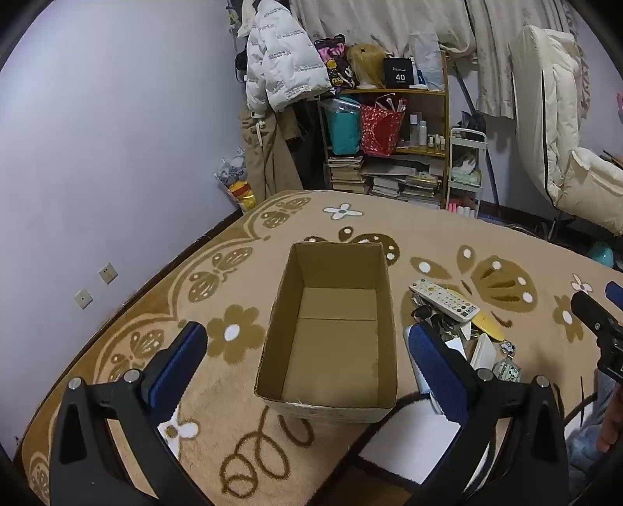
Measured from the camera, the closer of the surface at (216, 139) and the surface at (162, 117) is the surface at (162, 117).
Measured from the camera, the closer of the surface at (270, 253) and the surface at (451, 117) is the surface at (270, 253).
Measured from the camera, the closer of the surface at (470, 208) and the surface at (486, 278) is the surface at (486, 278).
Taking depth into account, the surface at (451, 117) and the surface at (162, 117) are 155.3cm apart.
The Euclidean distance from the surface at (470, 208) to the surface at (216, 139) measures 150.6cm.
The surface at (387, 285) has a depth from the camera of 29.4cm.
